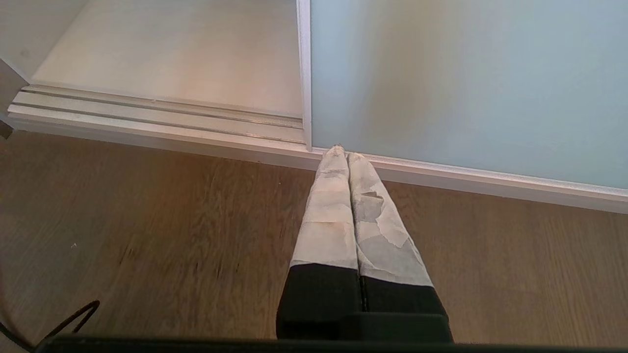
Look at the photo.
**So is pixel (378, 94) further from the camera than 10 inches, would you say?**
yes

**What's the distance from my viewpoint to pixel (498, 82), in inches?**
approx. 19.0 inches

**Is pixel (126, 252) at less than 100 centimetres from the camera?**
yes

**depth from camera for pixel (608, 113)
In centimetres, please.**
approx. 50.7 centimetres

